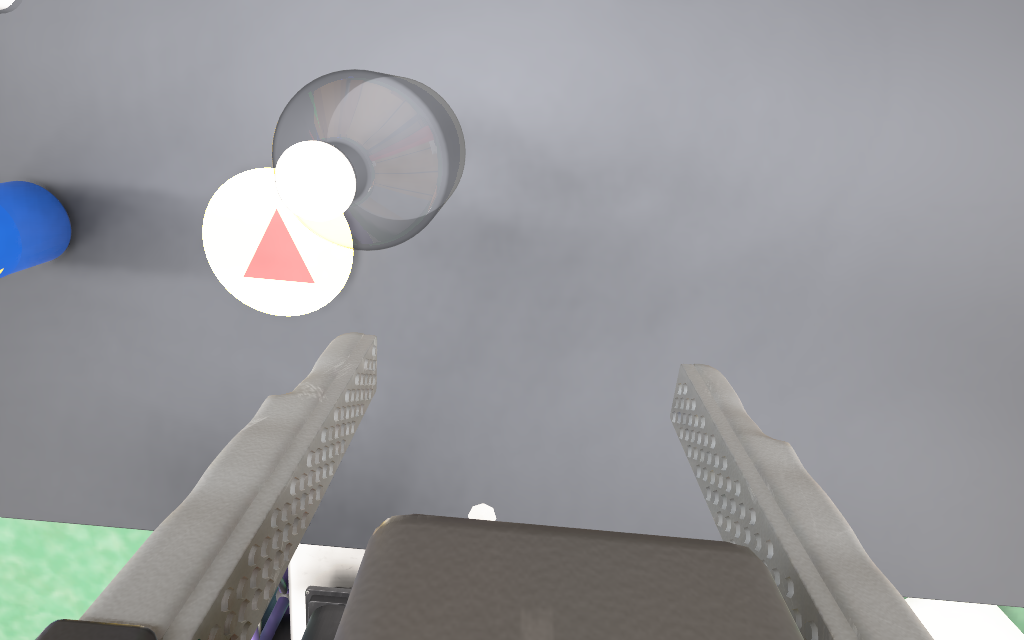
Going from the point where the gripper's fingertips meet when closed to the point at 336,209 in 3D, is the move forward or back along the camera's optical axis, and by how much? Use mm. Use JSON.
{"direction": "forward", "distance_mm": 81}

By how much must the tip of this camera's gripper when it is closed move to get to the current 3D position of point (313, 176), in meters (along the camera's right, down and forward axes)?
(-0.082, -0.072, 0.077)

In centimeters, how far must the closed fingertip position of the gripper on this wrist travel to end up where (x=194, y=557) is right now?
9.8

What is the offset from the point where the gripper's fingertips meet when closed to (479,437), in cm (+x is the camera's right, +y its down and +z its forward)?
(-2.9, 7.5, 30.8)

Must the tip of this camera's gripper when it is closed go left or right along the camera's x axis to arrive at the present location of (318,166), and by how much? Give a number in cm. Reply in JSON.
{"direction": "left", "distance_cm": 8.0}

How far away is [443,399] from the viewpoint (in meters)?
0.466

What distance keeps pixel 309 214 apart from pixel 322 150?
0.026m

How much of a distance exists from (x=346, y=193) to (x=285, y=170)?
25mm

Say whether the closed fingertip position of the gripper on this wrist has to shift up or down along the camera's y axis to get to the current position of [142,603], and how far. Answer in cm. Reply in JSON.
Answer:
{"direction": "down", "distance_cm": 2.0}

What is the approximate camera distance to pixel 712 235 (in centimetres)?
42.0

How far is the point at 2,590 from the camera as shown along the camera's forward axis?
1.592 meters

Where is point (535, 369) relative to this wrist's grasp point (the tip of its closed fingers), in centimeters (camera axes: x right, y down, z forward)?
(1.3, 2.1, 28.8)

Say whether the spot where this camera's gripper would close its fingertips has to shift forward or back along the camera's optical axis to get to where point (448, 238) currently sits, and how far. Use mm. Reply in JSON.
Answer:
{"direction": "forward", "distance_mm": 257}

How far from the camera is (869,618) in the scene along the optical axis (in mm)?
85

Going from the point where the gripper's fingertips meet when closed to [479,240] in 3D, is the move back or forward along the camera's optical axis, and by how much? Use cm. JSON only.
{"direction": "forward", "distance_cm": 25.7}

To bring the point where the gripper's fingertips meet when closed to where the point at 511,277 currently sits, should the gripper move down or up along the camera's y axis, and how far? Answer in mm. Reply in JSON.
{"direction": "up", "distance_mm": 45}

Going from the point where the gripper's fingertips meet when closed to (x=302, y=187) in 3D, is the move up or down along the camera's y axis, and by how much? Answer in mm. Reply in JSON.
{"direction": "up", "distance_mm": 68}

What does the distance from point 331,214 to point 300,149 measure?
27 mm

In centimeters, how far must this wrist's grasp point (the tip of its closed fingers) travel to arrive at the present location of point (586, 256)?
27.0

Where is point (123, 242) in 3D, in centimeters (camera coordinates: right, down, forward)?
(-27.1, -5.4, 43.1)
